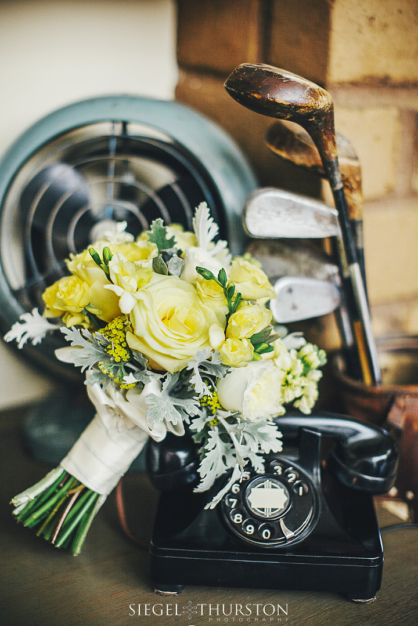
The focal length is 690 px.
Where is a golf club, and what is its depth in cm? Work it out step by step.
Location: (320, 129)
Endpoints: (270, 66), (380, 382)
Size in the image = sqrt((380 - 270)^2 + (382 - 66)^2) = 335 px
Physical size: about 29.7 cm
Depth = focal length * physical size / size in the image = 690 * 29.7 / 335 = 61.2 cm
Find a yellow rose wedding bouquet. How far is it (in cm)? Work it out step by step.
Location: (165, 365)
Endpoints: (42, 536), (245, 255)
Size in the image = sqrt((245 - 42)^2 + (536 - 255)^2) = 347 px
Physical size: about 30.4 cm
Depth = focal length * physical size / size in the image = 690 * 30.4 / 347 = 60.4 cm
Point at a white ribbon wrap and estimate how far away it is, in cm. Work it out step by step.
Location: (114, 435)
Endpoints: (81, 482), (155, 378)
Size in the image = sqrt((155 - 81)^2 + (482 - 378)^2) = 128 px
Physical size: about 11.9 cm
Depth = focal length * physical size / size in the image = 690 * 11.9 / 128 = 64.1 cm
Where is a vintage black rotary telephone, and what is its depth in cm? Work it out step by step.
Location: (278, 512)
Endpoints: (152, 538), (391, 485)
Size in the image = sqrt((391 - 152)^2 + (538 - 485)^2) = 245 px
Physical size: about 22.5 cm
Depth = focal length * physical size / size in the image = 690 * 22.5 / 245 = 63.4 cm
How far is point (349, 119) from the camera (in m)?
0.79
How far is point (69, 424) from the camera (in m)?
0.82
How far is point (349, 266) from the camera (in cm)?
71.3
